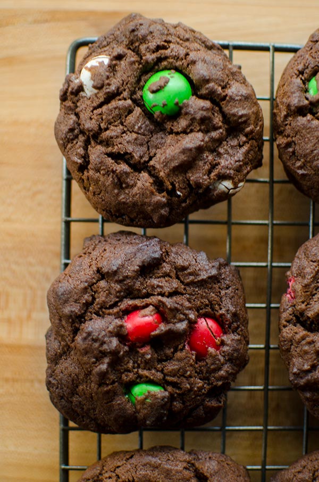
Going straight from the white candy piece located at [88, 73] to the green candy located at [166, 92] covers 1.1 inches.
Edge to edge, the green candy located at [166, 92] spans 0.6 inches.
Width-wise, the red candy located at [205, 337] comes in at 0.5 inches.
To fit around the chocolate cookie located at [157, 123], the fingers should spread 2.7 inches.
The white candy piece located at [88, 73] sits 9.3 inches from the camera.
The camera sees the green candy located at [166, 92] at a depth of 9.1 inches.
The image puts the chocolate cookie located at [157, 123] at a depth of 9.3 inches.
